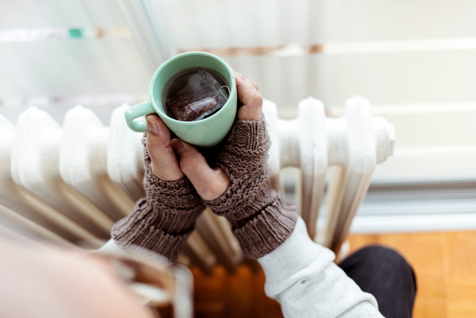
Input: Which lies at a shorter distance from the camera: the tea bag at (x=198, y=98) or the knitted fingerless glove at (x=252, y=191)?
Output: Of the tea bag at (x=198, y=98) and the knitted fingerless glove at (x=252, y=191), the lower depth value goes to the tea bag.
Input: Which lies at a shorter distance from the camera: the mint green mug at (x=181, y=128) or the spot at (x=82, y=35)?
Output: Of the mint green mug at (x=181, y=128) and the spot at (x=82, y=35), the lower depth value goes to the mint green mug at (x=181, y=128).
Input: Which lies at a shorter distance from the camera: the spot at (x=26, y=24) or the spot at (x=41, y=176)?
Output: Of the spot at (x=26, y=24) and the spot at (x=41, y=176), the lower depth value goes to the spot at (x=41, y=176).
Input: distance camera the spot at (x=113, y=169)
Use cm. Round it.
Output: In camera coordinates, the spot at (x=113, y=169) has a depth of 54 cm.
